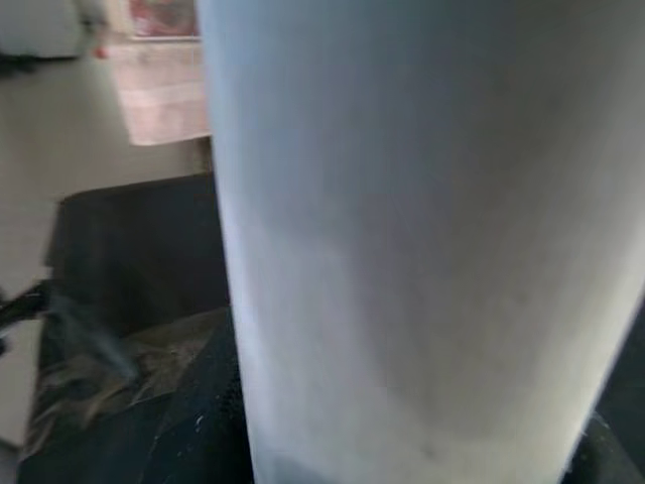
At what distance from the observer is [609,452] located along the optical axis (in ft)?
0.212

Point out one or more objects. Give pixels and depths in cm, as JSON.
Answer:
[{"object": "leg", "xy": [423, 232], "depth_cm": 4.8}]

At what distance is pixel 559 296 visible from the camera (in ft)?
0.168

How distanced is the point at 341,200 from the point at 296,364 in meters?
0.026

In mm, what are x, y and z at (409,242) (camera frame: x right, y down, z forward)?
(10, 1, 48)

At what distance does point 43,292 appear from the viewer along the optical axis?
12.55 inches

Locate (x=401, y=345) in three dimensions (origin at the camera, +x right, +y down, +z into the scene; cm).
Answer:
(1.0, 1.4, 5.4)

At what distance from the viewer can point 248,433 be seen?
0.067 m

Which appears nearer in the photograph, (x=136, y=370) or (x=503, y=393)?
(x=503, y=393)

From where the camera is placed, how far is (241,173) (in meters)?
0.055

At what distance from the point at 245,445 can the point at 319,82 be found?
57 mm

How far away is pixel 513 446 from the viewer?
6.1cm

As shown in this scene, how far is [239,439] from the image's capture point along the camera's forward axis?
0.215 feet

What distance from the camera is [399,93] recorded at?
0.142ft

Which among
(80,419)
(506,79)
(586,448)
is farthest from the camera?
(80,419)

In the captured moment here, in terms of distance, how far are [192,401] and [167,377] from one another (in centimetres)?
23.0

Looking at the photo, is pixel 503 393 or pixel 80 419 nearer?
pixel 503 393

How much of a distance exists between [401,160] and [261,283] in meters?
0.027
